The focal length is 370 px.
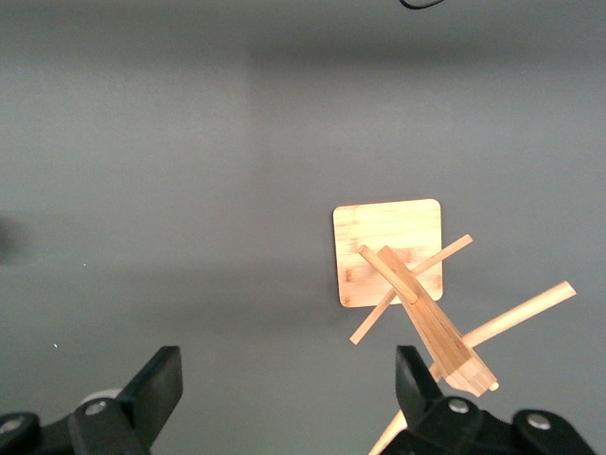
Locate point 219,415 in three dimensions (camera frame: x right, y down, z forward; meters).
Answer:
(-0.150, 0.324, 0.631)

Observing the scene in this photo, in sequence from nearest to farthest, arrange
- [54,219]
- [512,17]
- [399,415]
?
[399,415] → [512,17] → [54,219]

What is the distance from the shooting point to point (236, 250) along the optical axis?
58.2 cm

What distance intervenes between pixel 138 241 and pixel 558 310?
682 millimetres

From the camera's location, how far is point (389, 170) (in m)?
0.553

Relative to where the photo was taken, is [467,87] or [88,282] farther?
[88,282]

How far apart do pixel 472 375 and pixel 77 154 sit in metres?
0.607

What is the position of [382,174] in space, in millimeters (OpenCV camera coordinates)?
(115, -82, 555)

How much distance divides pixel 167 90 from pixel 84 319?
1.314 feet

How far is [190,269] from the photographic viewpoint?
0.589 meters

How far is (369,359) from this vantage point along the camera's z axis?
60.5 centimetres

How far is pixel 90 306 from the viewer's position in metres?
0.606

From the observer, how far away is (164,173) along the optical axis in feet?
1.855

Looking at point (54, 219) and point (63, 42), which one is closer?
point (63, 42)

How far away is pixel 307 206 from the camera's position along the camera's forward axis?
22.30 inches

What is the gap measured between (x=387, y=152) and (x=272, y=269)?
254 millimetres

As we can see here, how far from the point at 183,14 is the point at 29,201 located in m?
0.379

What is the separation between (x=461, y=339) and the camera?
0.847 ft

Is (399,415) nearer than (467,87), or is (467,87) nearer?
(399,415)

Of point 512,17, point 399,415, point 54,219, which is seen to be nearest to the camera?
point 399,415

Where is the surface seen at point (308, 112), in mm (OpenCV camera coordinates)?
(4, -173, 544)

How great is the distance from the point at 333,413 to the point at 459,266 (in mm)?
325

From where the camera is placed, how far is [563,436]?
0.294 ft
